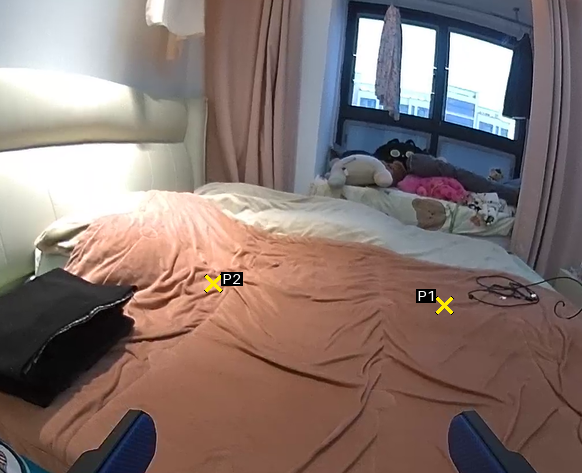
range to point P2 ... 85.0 centimetres.
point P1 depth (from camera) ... 83.3 centimetres.
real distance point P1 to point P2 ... 58.2 centimetres.
